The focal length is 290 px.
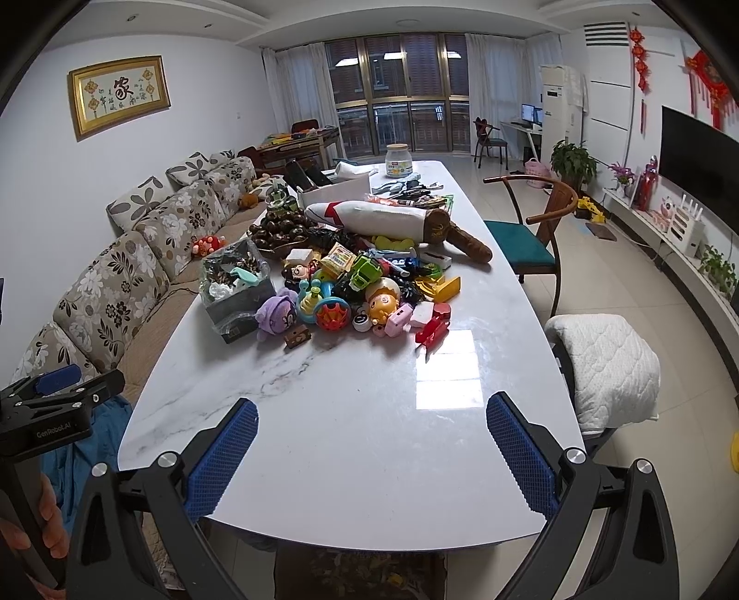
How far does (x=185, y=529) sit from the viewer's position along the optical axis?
0.042 m

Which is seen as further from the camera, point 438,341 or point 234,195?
point 234,195

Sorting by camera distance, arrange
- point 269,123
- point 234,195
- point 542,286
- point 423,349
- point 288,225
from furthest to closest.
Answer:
point 269,123
point 234,195
point 542,286
point 288,225
point 423,349

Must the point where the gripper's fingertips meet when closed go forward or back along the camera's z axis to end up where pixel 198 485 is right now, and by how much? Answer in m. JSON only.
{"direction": "back", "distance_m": 0.067}

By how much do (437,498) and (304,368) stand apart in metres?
0.280

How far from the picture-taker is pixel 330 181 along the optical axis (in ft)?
2.688

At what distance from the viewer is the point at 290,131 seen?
362.1 cm

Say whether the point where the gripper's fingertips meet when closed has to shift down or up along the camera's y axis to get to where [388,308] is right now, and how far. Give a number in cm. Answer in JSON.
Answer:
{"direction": "up", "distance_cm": 5.6}

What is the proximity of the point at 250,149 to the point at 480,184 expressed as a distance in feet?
9.105

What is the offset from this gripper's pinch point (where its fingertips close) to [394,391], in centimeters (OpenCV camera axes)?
(2.9, 6.4, 26.4)

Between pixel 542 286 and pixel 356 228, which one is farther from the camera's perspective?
pixel 542 286

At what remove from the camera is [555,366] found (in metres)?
0.375

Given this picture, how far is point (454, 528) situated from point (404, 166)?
47.02 inches

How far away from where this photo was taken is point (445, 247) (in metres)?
0.648

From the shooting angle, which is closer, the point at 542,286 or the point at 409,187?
the point at 409,187

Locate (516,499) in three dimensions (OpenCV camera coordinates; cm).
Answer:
(17.0, 21.1, 25.5)

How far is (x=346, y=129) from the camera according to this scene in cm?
401.5

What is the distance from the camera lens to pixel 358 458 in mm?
327

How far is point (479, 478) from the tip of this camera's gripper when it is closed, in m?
0.253

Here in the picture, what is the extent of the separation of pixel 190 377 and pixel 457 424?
1.535ft

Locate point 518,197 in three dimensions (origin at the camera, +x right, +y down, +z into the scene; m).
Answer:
(1.649, -1.399, 2.687)

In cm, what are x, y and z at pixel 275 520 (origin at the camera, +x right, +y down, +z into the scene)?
(-12.1, 24.7, 27.1)

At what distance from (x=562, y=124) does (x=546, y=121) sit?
338 millimetres

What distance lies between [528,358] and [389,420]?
9.35 inches

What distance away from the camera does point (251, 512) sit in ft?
0.915

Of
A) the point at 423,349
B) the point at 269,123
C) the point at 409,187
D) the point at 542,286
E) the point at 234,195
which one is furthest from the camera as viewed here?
the point at 269,123

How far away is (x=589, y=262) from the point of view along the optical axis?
1.697 m
